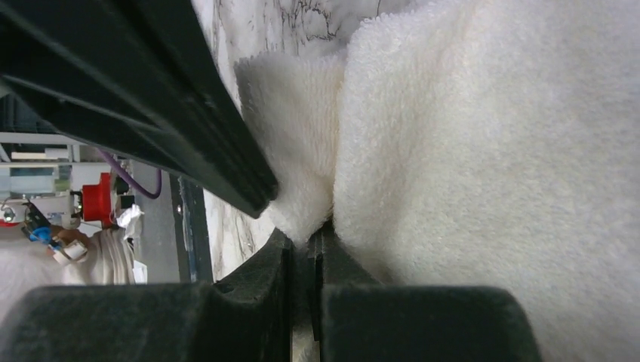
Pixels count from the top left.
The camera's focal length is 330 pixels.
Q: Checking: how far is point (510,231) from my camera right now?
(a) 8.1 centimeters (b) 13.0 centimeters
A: (a)
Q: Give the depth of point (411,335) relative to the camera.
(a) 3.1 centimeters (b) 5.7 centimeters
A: (a)
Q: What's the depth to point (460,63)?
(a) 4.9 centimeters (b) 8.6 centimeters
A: (b)
